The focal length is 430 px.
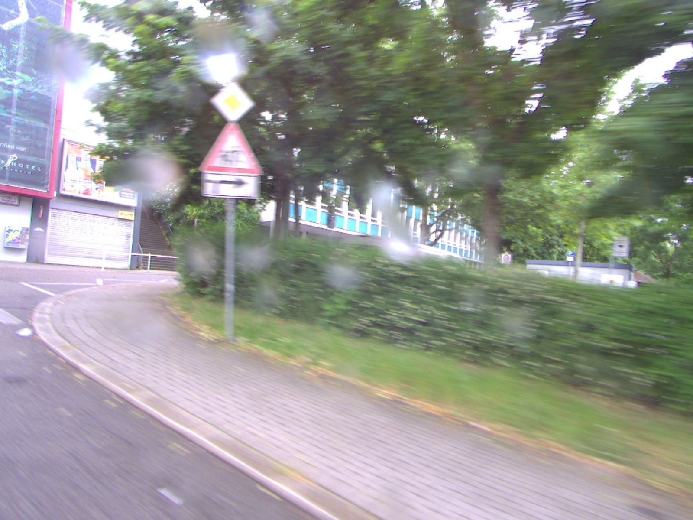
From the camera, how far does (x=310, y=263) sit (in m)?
7.49

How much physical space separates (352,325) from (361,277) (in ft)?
2.64

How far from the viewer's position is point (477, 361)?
601 cm

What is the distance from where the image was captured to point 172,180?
354 inches

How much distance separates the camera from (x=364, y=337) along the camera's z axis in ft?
22.8

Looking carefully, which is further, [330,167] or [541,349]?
[330,167]

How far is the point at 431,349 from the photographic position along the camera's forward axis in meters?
6.44

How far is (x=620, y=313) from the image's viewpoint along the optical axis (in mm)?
4795

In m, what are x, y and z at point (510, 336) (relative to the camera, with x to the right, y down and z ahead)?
(2.23, 1.00, 5.73)

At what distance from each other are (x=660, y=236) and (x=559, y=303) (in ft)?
85.0

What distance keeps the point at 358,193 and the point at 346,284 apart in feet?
5.18

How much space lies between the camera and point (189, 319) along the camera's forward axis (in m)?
8.06

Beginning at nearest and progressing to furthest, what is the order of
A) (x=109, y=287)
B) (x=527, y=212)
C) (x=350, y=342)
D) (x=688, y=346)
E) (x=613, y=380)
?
(x=688, y=346) → (x=613, y=380) → (x=350, y=342) → (x=109, y=287) → (x=527, y=212)

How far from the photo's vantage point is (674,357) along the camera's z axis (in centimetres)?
454

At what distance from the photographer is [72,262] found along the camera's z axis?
937 inches

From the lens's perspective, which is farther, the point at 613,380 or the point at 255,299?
the point at 255,299

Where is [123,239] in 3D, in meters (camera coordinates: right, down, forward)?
(-12.95, -1.12, 25.46)

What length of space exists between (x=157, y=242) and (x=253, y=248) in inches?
1055

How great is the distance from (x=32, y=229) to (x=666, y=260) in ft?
125

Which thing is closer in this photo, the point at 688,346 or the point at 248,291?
the point at 688,346

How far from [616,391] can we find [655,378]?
2.19ft

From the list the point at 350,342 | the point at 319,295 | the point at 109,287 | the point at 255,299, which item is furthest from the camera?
the point at 109,287

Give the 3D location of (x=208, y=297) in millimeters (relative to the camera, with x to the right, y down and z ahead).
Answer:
(-3053, 803, 9606)
